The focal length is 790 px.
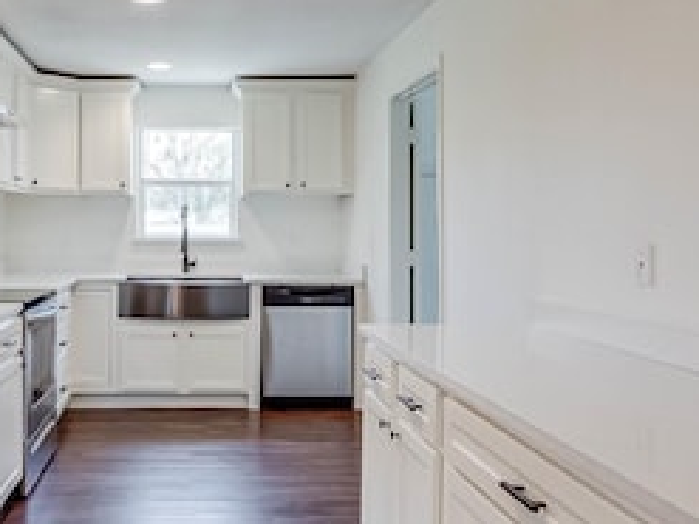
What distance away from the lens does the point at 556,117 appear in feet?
9.14

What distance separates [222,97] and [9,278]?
211 cm

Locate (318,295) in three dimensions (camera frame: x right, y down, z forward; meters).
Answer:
(-0.25, 0.23, 5.54)

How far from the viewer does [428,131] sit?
468 cm

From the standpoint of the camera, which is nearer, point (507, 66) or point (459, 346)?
point (459, 346)

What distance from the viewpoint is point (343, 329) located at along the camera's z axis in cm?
559

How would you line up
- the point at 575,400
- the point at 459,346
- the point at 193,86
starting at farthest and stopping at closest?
the point at 193,86, the point at 459,346, the point at 575,400

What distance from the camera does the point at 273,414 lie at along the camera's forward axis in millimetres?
5350

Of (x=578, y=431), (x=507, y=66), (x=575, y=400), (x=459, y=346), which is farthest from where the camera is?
(x=507, y=66)

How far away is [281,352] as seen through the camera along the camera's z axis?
5494 millimetres

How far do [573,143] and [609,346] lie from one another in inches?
26.5

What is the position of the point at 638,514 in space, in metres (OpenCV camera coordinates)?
(0.38, 0.35, 1.20)

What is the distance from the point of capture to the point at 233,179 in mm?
6034

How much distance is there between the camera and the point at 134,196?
5845 millimetres

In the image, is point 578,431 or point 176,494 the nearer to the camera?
point 578,431

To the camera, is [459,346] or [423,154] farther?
[423,154]

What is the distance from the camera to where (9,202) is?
562 cm

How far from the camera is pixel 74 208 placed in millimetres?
5742

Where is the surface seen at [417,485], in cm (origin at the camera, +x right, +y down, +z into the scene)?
(16, 61, 225)

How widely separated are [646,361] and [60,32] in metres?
3.48

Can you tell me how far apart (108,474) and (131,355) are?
1505mm

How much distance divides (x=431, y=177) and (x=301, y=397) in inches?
73.1

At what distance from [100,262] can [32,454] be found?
2.48m
